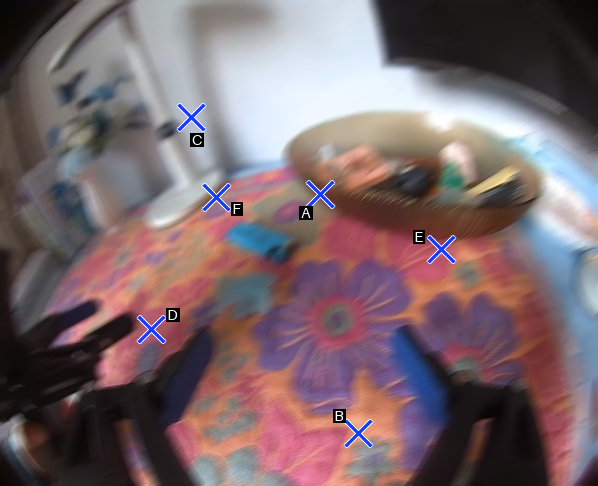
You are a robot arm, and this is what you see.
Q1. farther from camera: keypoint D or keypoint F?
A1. keypoint F

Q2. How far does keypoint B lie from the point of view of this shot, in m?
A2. 0.10

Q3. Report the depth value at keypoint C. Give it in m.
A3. 0.35

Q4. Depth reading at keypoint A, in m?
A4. 0.16

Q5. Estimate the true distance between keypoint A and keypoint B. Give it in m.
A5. 0.16

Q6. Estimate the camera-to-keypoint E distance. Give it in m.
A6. 0.17

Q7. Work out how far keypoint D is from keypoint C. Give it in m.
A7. 0.40

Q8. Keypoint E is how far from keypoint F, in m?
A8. 0.31

